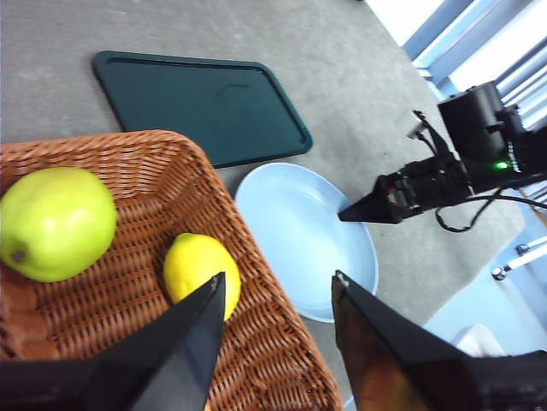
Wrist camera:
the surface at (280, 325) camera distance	33.1 centimeters
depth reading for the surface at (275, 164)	48.3 centimeters
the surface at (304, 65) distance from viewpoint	69.7 centimeters
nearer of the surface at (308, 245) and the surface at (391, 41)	The surface at (308, 245)
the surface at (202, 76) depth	52.1 centimeters
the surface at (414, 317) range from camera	51.4 centimeters
